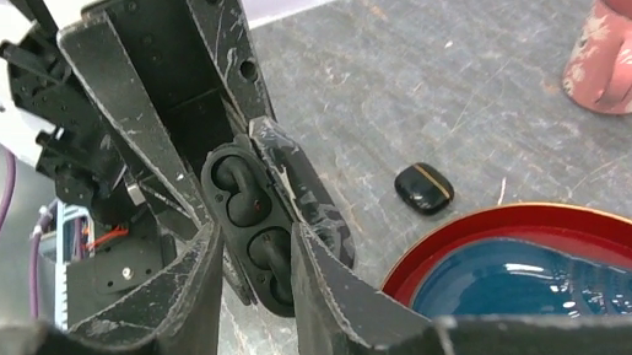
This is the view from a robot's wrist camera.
Query: find the forward offset of the cup seen at (611, 75) from the fingertips along the gripper's axis
Answer in centimetres. Answer in a sentence.
Result: The fingertips would draw level with the cup seen at (611, 75) after a forward move of 23.8 centimetres.
Query: Tell the distance of the fingers tips to the blue shell-shaped dish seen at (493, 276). Answer in centimetres. Answer in a sentence.
Result: The straight-line distance between the gripper tips and the blue shell-shaped dish is 30.5 centimetres.
Query: Is the cup seen at (611, 75) located on the left relative to the gripper in this image?
Result: no
